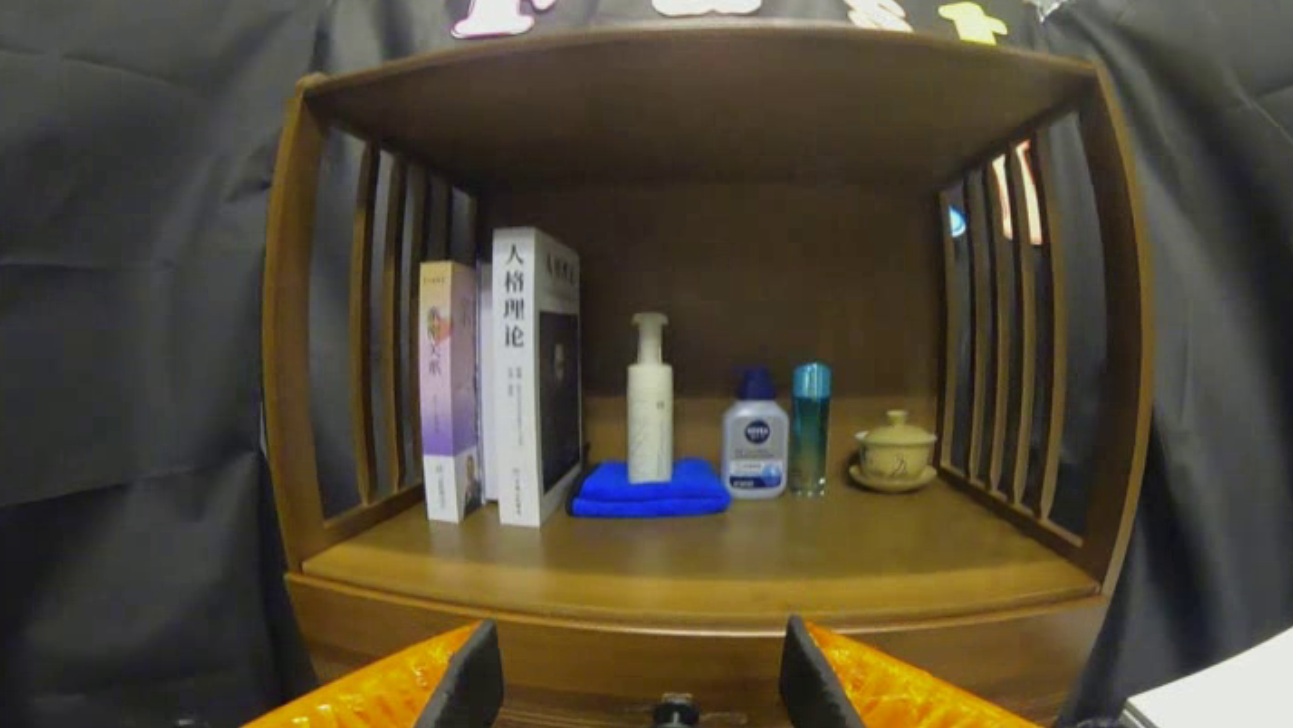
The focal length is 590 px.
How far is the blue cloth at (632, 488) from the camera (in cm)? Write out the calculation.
Physical span ≈ 13.3 cm
Opposite edges: (576, 490), (722, 486)
Apparent span = √((722 − 576)² + (490 − 486)²) = 146 px
Depth = focal length × physical span / apparent span = 590 × 13.3 / 146 = 53.7 cm
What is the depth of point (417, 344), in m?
0.507
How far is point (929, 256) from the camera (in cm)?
64.7
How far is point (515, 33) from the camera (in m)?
0.975
